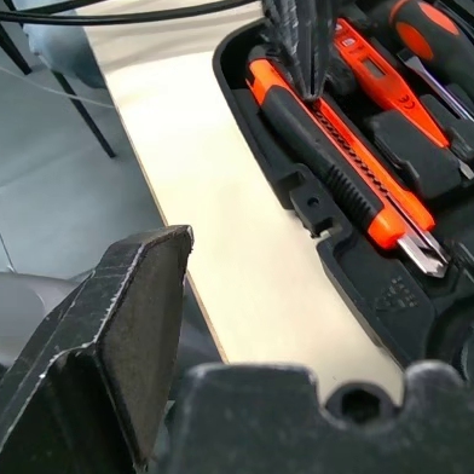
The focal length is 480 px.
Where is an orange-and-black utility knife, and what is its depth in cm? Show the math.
Location: (383, 85)
Endpoints: (375, 101), (401, 77)
Size in pixels = √((401 - 375)² + (101 - 77)²) = 35 px
Real size ≈ 1.9 cm
Distance from the camera = focal length × real size / size in pixels = 480 × 1.9 / 35 = 26.1 cm
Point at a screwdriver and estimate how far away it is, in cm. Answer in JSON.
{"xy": [314, 129], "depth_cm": 21.2}
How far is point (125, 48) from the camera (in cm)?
30.0
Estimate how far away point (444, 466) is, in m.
0.043
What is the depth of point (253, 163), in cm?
24.1
